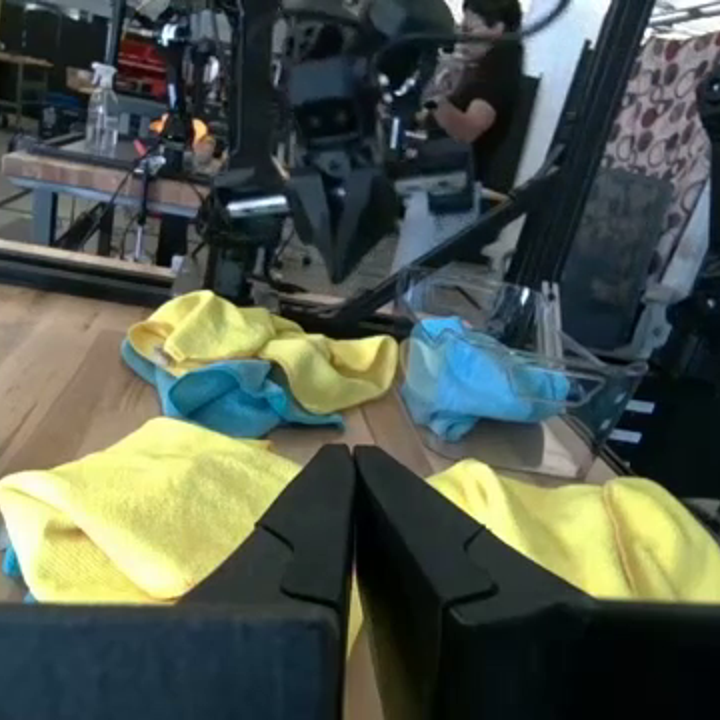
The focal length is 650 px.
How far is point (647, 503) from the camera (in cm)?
38.3
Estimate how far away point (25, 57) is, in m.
4.16
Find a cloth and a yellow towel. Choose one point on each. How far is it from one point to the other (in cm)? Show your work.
Cloth: at (469, 383), depth ≈ 54.3 cm
Yellow towel: at (203, 331), depth ≈ 58.0 cm
Difference across the image ≈ 23.3 cm
Depth difference = 58.0 − 54.3 = 3.7 cm
Total distance = √(difference across the image² + depth difference²) = √(23.3² + 3.7²) = 23.6 cm
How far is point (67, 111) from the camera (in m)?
4.11
